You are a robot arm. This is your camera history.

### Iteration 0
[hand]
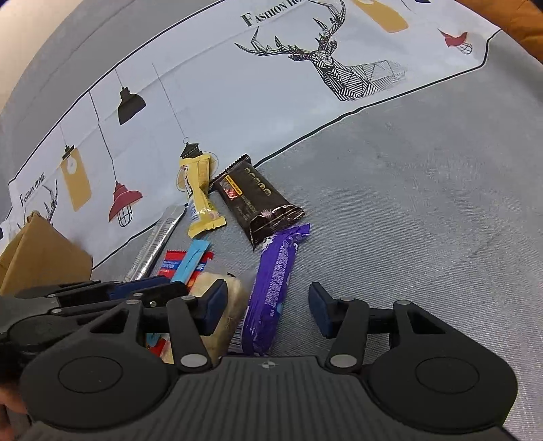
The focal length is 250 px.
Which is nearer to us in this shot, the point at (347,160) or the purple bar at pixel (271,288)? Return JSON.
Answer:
{"estimate": "purple bar at pixel (271,288)"}
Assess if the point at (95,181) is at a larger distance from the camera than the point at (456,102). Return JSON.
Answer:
{"estimate": true}
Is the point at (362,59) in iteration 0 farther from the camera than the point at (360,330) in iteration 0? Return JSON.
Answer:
{"estimate": true}

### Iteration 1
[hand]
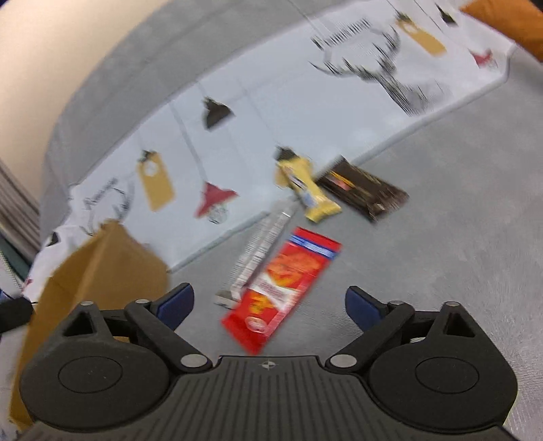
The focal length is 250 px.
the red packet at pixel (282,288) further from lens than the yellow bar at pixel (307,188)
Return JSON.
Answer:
{"estimate": false}
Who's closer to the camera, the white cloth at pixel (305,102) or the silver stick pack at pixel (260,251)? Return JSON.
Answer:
{"estimate": "silver stick pack"}

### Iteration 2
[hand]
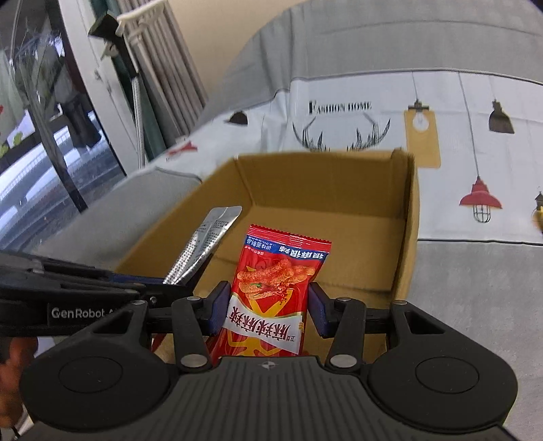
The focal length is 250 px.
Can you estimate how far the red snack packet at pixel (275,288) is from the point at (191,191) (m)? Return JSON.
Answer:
{"estimate_m": 0.248}
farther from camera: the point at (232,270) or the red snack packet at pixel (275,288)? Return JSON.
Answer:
{"estimate": "point at (232,270)"}
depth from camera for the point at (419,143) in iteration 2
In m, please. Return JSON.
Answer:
{"estimate_m": 0.358}
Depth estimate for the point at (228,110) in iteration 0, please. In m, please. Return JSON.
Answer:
{"estimate_m": 0.312}
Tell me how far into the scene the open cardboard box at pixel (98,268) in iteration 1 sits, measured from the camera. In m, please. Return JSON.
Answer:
{"estimate_m": 0.250}
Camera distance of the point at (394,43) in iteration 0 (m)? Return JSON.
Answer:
{"estimate_m": 0.268}
